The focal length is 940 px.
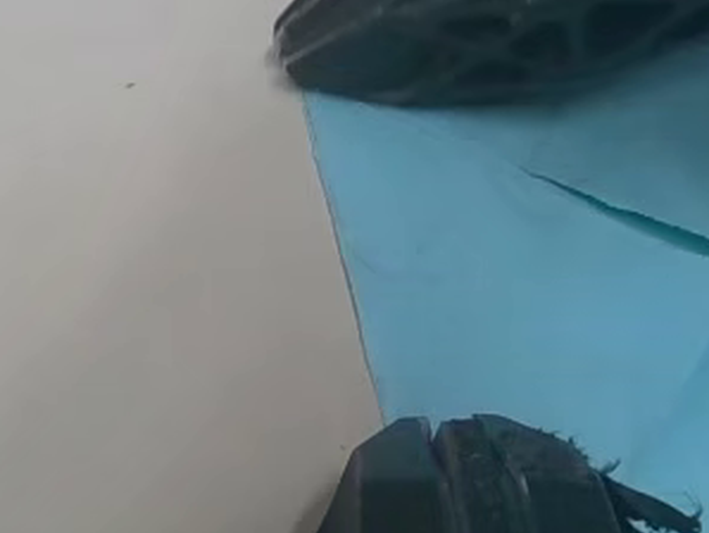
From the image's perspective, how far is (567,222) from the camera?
12.0 centimetres

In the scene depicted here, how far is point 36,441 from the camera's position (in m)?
0.096

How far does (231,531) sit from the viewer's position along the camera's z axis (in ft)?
0.302

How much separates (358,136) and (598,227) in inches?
1.31

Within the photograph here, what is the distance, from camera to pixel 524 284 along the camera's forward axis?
0.112m

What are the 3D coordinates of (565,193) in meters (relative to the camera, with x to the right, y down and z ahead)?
(0.028, -0.009, 0.124)

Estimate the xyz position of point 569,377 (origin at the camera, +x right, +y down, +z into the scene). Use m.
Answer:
(0.024, 0.013, 0.104)

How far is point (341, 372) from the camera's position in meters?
0.104

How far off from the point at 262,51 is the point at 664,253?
60 mm

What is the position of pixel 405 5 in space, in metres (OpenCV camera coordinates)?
(0.006, -0.030, 0.114)

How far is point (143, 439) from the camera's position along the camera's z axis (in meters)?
0.097

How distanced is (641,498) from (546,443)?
2.4cm

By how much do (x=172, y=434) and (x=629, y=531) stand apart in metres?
0.050

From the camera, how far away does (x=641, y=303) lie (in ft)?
0.366

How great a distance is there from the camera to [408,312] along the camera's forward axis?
108mm

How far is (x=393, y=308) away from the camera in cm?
10.9
